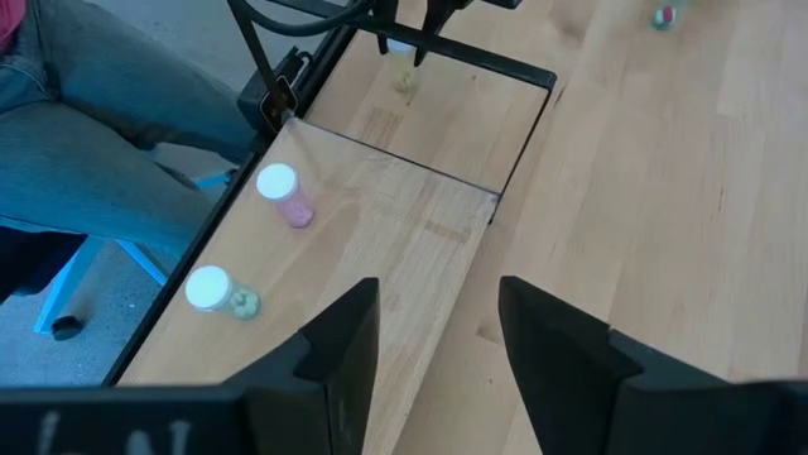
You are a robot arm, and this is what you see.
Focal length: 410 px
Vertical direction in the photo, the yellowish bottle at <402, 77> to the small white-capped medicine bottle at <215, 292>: down.
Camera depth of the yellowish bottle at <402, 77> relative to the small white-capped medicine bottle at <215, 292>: farther.
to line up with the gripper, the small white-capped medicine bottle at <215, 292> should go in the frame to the right.
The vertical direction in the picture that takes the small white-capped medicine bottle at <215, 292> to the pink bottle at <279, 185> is up.
